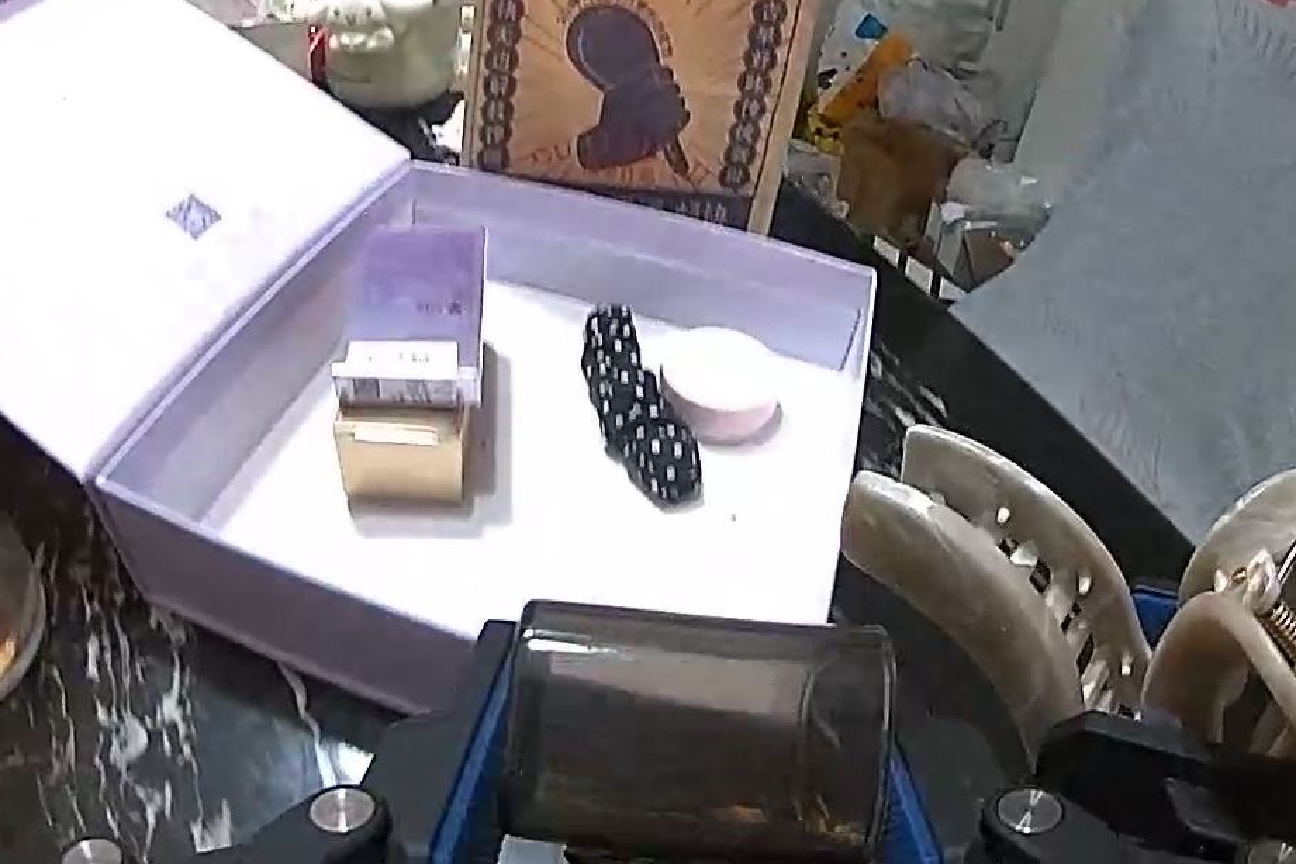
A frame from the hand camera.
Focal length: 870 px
After the box lid at 90,203 and the pink round compact at 719,389 trade places, the pink round compact at 719,389 ends up on which side of where it started in the image, left or right? -> Left.
After turning the image 90 degrees clockwise, is the smoky dark translucent cup at 695,716 above or below the box lid at 90,203? -> Below.
